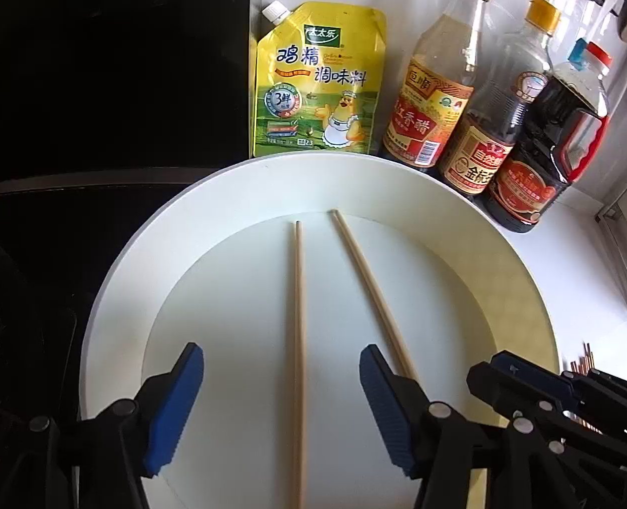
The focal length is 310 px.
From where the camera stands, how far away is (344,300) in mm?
214

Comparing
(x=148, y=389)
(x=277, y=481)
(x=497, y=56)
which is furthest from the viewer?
(x=497, y=56)

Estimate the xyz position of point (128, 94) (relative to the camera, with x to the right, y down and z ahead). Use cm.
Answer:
(-15.4, -14.2, 20.2)

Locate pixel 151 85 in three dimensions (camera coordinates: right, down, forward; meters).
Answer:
(-0.129, -0.144, 0.200)

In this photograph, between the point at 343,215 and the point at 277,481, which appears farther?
the point at 343,215

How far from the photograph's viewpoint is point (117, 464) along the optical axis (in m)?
0.046

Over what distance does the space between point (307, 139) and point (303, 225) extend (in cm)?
11.4

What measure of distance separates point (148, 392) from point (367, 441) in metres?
0.142

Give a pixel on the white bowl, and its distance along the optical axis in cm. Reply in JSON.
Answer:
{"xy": [518, 286], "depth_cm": 19.4}

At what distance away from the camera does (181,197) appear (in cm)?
16.9

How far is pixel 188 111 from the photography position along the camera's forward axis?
22.8 cm

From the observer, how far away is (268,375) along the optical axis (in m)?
0.177

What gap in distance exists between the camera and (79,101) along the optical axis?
0.632 feet

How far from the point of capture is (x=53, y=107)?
0.188m

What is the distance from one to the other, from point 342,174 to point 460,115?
0.145m

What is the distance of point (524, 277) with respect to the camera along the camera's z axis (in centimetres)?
18.9

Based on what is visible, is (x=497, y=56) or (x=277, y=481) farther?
(x=497, y=56)

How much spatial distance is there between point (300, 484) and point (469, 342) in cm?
16.1
